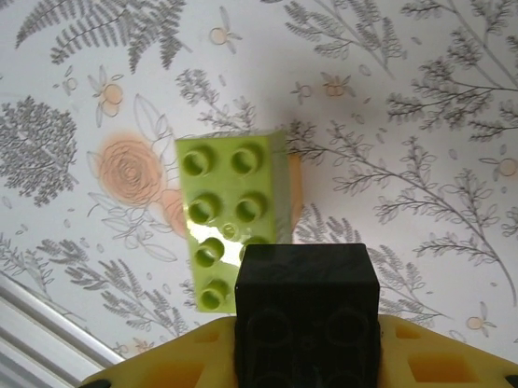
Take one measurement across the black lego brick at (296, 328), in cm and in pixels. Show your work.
Real size ≈ 3.3 cm
Edges: (234, 328), (379, 328)
Size in the image = 379 - 234 = 145 px
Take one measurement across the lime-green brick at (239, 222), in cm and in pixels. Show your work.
Real size ≈ 3.9 cm
Edges: (187, 227), (290, 219)
Size in the image = sqrt((290 - 187)^2 + (227 - 219)^2) = 103 px
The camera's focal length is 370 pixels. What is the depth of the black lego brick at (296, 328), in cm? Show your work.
Depth = focal length * real size / size in the image = 370 * 3.3 / 145 = 8.4 cm
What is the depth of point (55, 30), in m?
0.192
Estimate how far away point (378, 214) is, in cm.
19.6
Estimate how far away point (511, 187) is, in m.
0.184
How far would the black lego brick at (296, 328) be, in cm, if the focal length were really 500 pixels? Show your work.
Depth = focal length * real size / size in the image = 500 * 3.3 / 145 = 11.4 cm
